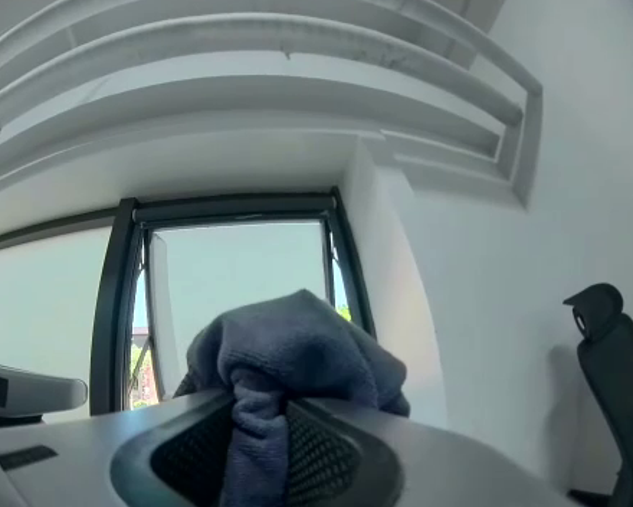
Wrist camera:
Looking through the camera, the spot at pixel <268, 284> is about 90.8 cm away.
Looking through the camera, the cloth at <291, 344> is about 8.3 cm away.
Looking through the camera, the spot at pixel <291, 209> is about 87.3 cm away.
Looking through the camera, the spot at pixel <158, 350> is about 70.4 cm away.
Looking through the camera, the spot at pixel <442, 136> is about 106.6 cm away.
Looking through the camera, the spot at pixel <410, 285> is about 55.4 cm away.
